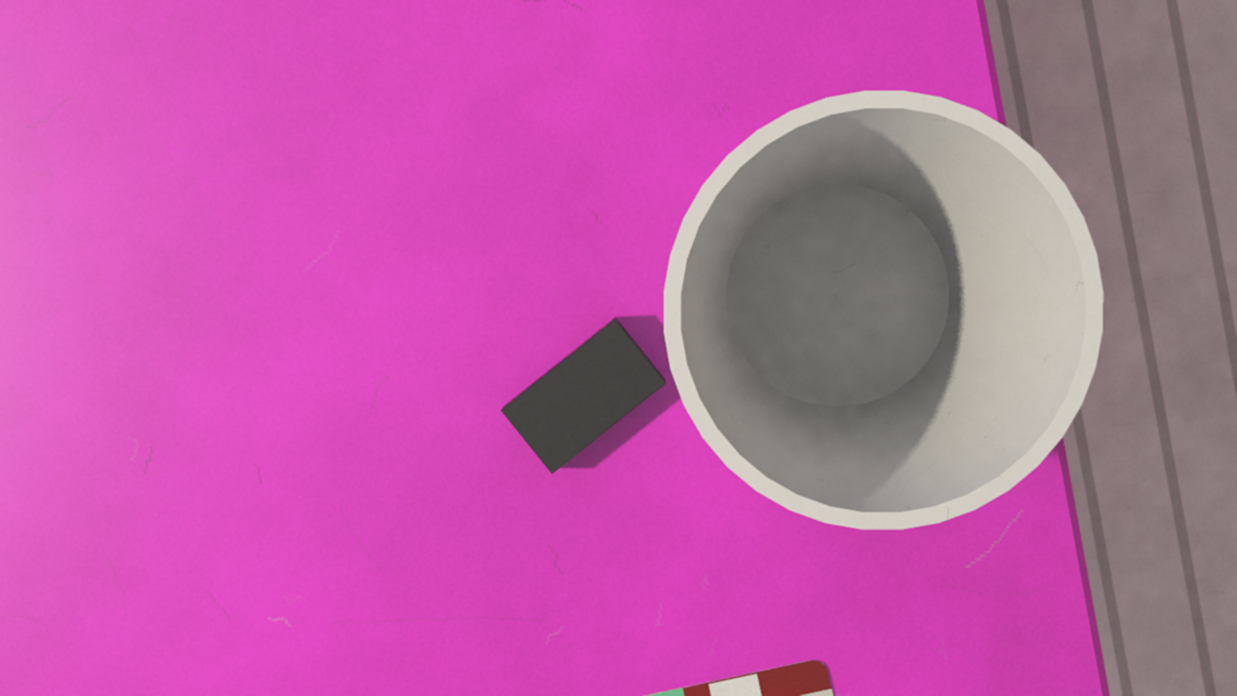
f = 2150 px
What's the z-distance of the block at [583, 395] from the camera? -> approximately 0.455 m
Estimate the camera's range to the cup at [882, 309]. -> approximately 0.461 m
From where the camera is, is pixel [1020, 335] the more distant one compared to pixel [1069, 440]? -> no
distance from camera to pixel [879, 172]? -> approximately 0.440 m
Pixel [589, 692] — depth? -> approximately 0.470 m
